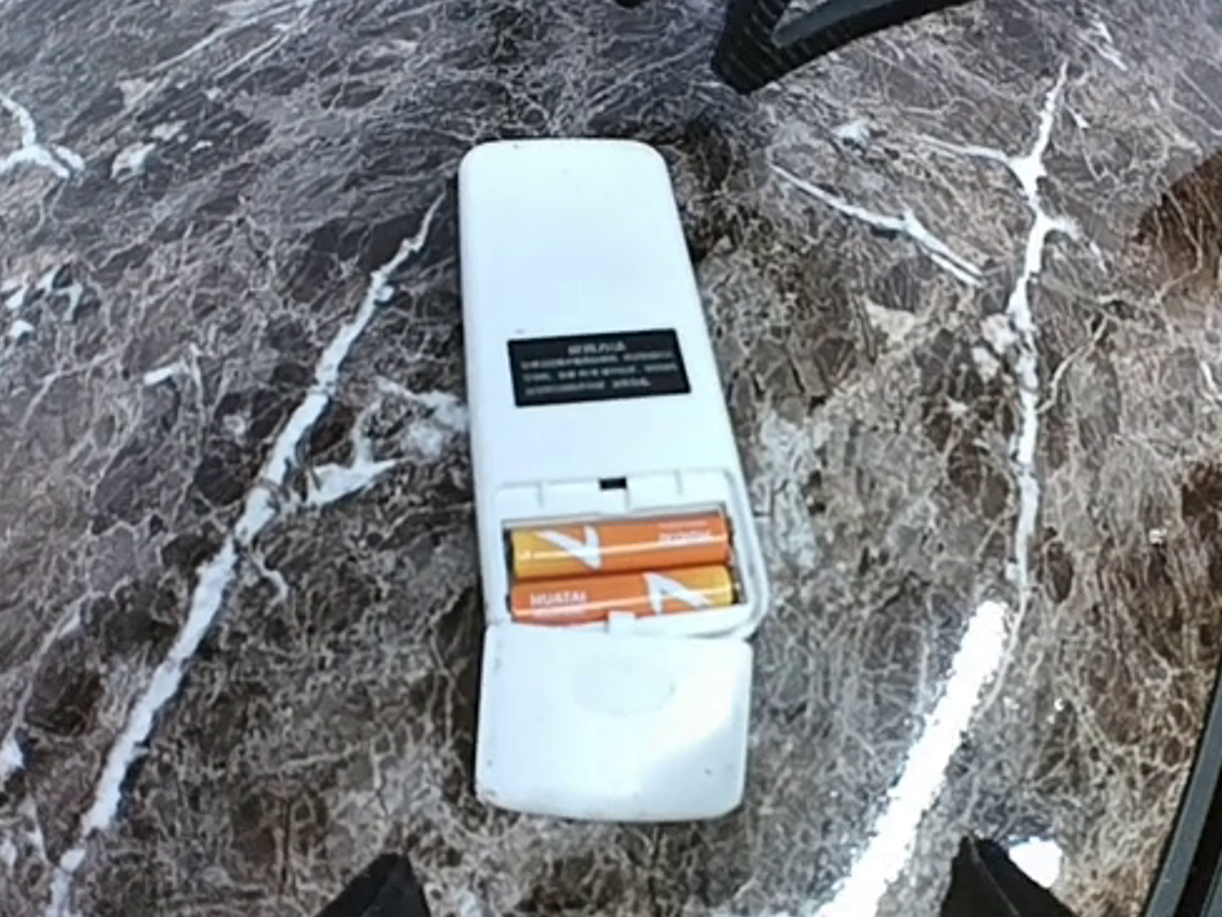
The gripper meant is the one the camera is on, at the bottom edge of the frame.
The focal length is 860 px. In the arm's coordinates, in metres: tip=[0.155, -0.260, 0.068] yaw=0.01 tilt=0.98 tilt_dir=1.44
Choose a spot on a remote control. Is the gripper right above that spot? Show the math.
Remote control: pixel (609, 261)
Going straight down, the gripper lands at: (623, 900)
Gap right in the image ~ -0.008 m
Gap up in the image ~ 0.134 m
Image right, in the arm's axes = (cos(yaw), sin(yaw)) = (cos(0.01), sin(0.01)) = (1.000, 0.010)
Image up, in the arm's axes = (-sin(yaw), cos(yaw)) = (-0.010, 1.000)
Move = gap right * image right + gap up * image up = -0.008 * (1.000, 0.010) + 0.134 * (-0.010, 1.000) = (-0.009, 0.134) m
Target = tip + move = (0.155, -0.260) + (-0.009, 0.134) = (0.146, -0.126) m
Length of the move = sqrt((-0.009)**2 + 0.134**2) = 0.134 m
Lined up (within 0.02 m)? 0.134 >= 0.02, so no
